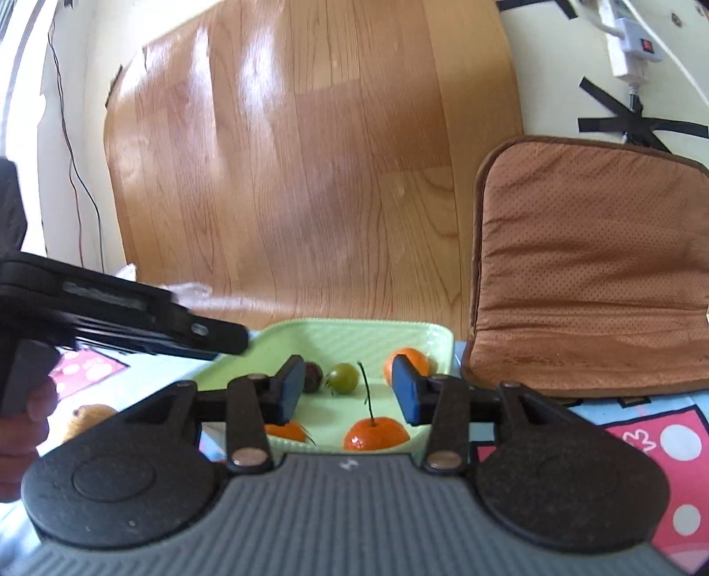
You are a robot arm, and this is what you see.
Of the orange at pixel (87, 419) and the light green tray at pixel (426, 339), which sits deeper in the scene? Reply in plain English.
Answer: The light green tray is the farther one.
what is distance of the dark plum at pixel (313, 377) to the camera
In meters, please. Reply in plain English.
Answer: It's roughly 0.275m from the lens.
Quick one: how much further out is pixel (357, 27) than pixel (462, 42) (meters)? Reply in plain English.
Answer: Around 0.042m deeper.
Could you figure out which of the brown seat cushion at pixel (590, 266) and pixel (265, 231) is farther away? Reply in plain English.
Answer: The more distant is pixel (265, 231).
Depth-wise, which is further back, pixel (113, 120) or pixel (599, 202)? Reply in plain English.
Answer: Pixel (113, 120) is further away.
distance from camera to pixel (382, 82) (meters)? Reply in plain English.
Answer: About 0.329m.
Compute the norm of the vector from pixel (357, 27) to the dark plum at pixel (313, 377). In meters, please. Reply in plain English.
Answer: Roughly 0.404m in a straight line.
